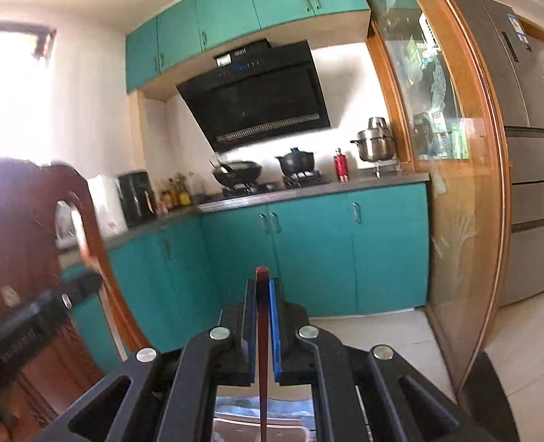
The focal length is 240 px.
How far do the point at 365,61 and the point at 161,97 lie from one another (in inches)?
58.84

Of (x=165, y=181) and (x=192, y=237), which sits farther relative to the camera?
(x=165, y=181)

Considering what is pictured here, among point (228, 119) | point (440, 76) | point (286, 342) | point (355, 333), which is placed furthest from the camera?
point (228, 119)

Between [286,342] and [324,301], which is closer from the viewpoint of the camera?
[286,342]

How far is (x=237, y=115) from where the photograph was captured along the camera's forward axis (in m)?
1.38

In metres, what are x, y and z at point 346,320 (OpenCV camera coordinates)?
(0.390, 0.510, 1.127)

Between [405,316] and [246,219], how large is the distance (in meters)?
0.96

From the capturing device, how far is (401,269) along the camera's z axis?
40.06 inches

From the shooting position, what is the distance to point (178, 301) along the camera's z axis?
985 mm

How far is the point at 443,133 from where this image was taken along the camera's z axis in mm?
664

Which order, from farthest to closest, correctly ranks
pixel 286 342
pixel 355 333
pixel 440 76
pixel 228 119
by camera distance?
pixel 228 119 > pixel 355 333 > pixel 440 76 > pixel 286 342

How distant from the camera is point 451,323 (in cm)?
67.8

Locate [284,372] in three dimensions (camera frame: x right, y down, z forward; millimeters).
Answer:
(4, 49, 67)

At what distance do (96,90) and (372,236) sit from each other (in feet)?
5.84

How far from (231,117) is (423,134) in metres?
1.10

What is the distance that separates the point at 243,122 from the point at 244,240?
746 mm

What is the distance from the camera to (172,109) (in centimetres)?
160.6

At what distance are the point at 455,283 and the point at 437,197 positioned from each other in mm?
363

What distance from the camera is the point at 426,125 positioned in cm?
81.4

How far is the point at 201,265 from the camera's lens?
1.20 metres

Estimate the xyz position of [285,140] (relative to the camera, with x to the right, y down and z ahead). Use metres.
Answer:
(0.089, -0.507, 1.450)

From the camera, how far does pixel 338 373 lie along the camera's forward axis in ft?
0.20

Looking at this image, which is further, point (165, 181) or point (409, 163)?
point (165, 181)
